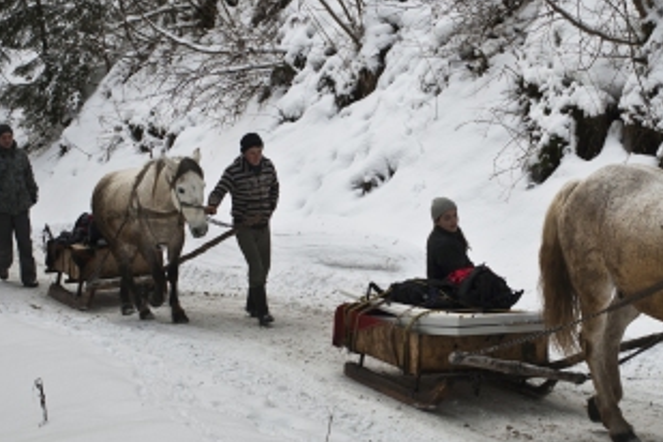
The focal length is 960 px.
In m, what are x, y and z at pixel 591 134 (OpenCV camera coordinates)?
(3.28, -1.10, 11.88)

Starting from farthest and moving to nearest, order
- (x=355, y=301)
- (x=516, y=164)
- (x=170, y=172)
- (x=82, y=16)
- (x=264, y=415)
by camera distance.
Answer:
(x=82, y=16), (x=516, y=164), (x=170, y=172), (x=355, y=301), (x=264, y=415)

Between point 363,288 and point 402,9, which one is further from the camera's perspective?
point 402,9

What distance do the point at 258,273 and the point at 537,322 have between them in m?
3.98

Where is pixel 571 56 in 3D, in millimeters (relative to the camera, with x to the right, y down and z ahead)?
(3275, -2236, 12789)

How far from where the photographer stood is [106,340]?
8702 millimetres

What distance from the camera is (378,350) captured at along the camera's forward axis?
7.08 m

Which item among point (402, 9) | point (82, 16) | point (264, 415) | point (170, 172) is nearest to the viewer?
point (264, 415)

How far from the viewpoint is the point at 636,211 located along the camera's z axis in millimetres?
5908

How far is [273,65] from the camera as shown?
767 inches

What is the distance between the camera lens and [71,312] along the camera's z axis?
35.2ft

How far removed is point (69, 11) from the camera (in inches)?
892

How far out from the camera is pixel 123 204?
10.7 metres

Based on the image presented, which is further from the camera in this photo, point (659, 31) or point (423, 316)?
point (659, 31)

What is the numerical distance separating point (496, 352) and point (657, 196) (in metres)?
1.67

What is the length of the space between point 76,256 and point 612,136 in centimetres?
657

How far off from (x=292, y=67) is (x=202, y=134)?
242 centimetres

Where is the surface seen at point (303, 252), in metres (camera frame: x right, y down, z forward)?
(-0.36, 0.40, 12.53)

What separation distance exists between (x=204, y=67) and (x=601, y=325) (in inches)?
604

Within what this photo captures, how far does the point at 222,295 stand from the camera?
11.9 metres

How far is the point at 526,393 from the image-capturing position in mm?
7115

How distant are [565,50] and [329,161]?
4.65 m

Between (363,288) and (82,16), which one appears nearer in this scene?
(363,288)
